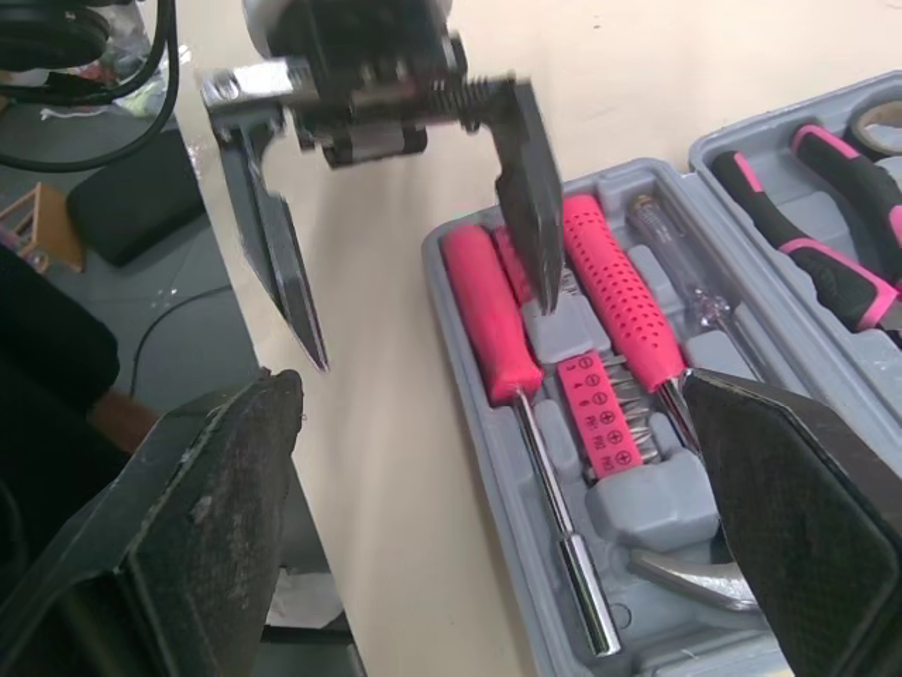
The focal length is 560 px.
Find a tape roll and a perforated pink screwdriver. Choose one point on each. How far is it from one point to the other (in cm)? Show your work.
Tape roll: at (875, 127), depth ≈ 25.1 cm
Perforated pink screwdriver: at (625, 303), depth ≈ 21.4 cm
Difference across the image ≈ 15.3 cm
Depth difference = 25.1 − 21.4 = 3.7 cm
Total distance = √(difference across the image² + depth difference²) = √(15.3² + 3.7²) = 15.7 cm
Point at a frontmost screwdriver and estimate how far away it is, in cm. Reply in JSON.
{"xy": [486, 303], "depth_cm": 22.6}
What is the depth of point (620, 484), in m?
0.18
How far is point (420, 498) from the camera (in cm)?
21.0
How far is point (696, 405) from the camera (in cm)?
9.6
